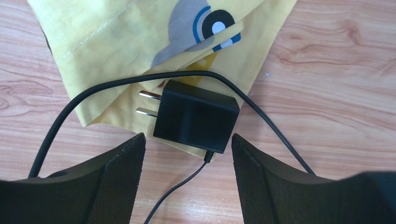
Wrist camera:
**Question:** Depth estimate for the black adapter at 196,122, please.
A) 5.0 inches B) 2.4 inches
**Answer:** A

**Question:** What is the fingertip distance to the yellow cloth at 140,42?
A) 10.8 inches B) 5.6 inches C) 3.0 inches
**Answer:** C

